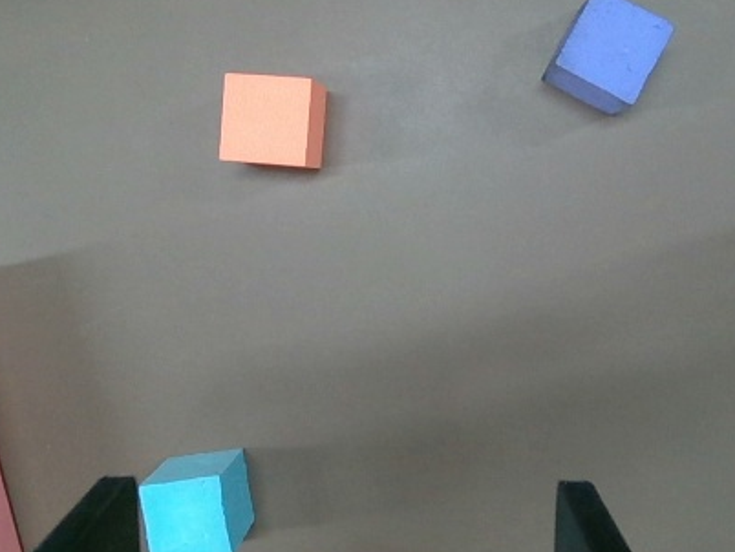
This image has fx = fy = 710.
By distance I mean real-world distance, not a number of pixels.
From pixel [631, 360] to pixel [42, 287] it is 462mm.
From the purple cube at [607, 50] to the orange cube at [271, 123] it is 229mm.
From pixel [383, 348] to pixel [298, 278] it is 84mm.
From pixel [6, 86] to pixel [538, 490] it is 521mm.
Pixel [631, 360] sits 531mm from the camera.
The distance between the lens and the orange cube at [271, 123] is 476mm.
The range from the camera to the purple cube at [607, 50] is 450mm.
